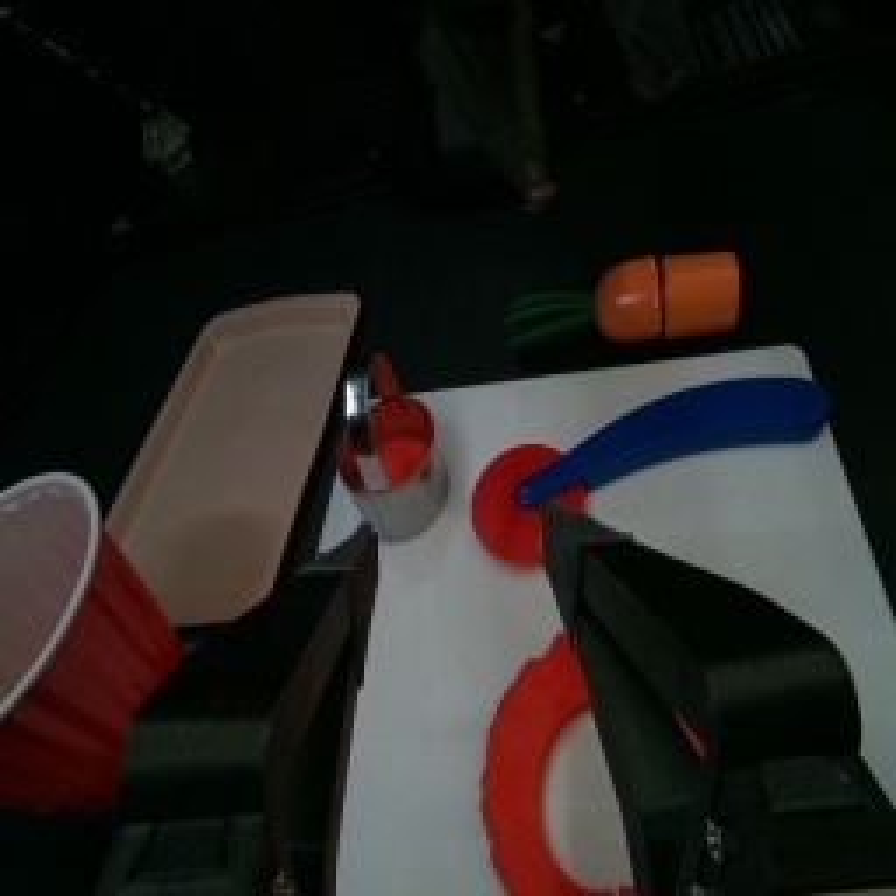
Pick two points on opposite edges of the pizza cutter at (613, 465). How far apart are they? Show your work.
Actual span ≈ 17.7 cm
Opposite edges: (477, 527), (805, 378)
Apparent span = √((805 − 477)² + (527 − 378)²) = 360 px
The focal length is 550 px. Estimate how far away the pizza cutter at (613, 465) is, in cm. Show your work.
Depth = focal length × actual span / apparent span = 550 × 17.7 / 360 = 27.0 cm
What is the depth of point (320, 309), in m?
0.431
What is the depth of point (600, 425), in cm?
30.8
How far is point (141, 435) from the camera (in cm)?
42.9
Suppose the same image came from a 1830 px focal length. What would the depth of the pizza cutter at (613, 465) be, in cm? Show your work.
Depth = focal length × actual span / apparent span = 1830 × 17.7 / 360 = 90.0 cm
